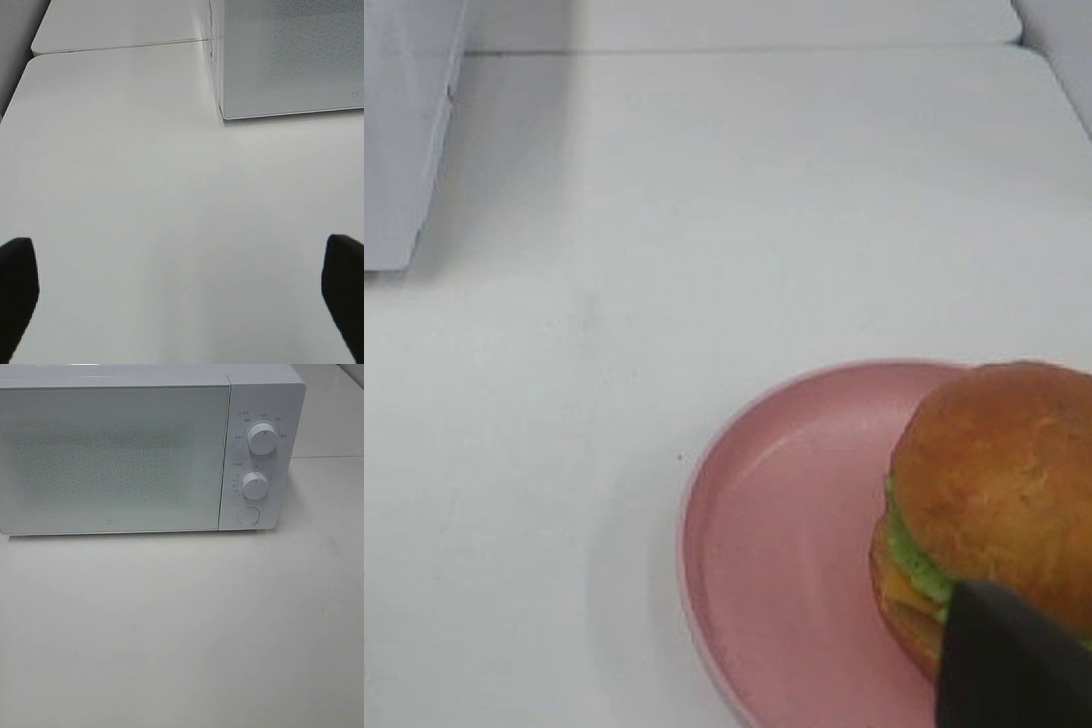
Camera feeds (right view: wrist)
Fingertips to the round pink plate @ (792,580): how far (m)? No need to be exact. Around 0.30 m to the round pink plate @ (792,580).
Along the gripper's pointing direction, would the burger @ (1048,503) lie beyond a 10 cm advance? Yes.
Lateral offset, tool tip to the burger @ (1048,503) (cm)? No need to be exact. From here, 12 cm right.
